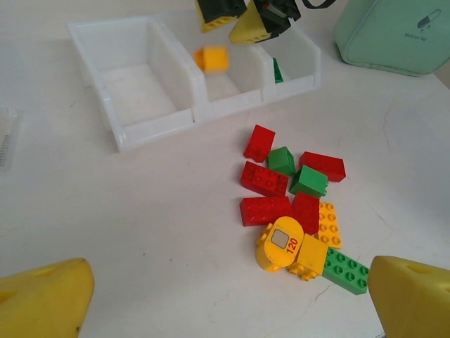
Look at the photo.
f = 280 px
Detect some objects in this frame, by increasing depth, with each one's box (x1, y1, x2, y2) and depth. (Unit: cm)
yellow toy block: [288, 234, 328, 281], 31.2 cm
yellow toy block: [256, 216, 304, 272], 31.4 cm
green toy block: [322, 248, 369, 295], 32.8 cm
yellow toy block: [195, 1, 236, 33], 33.5 cm
red toy block: [240, 196, 293, 227], 34.5 cm
clear plastic packet: [0, 106, 23, 172], 35.1 cm
red toy block: [292, 193, 320, 235], 36.1 cm
yellow toy block: [317, 202, 342, 249], 36.3 cm
red toy block: [240, 161, 288, 196], 37.0 cm
green toy block: [289, 165, 328, 198], 37.3 cm
yellow toy block: [229, 0, 271, 44], 37.7 cm
red toy block: [243, 125, 275, 163], 38.5 cm
green toy block: [267, 146, 295, 176], 38.8 cm
yellow toy block: [194, 46, 229, 73], 39.1 cm
red toy block: [299, 151, 346, 182], 40.8 cm
white plastic bin: [68, 11, 320, 151], 43.6 cm
green toy block: [273, 58, 283, 84], 48.4 cm
green medicine bag: [333, 0, 450, 76], 55.7 cm

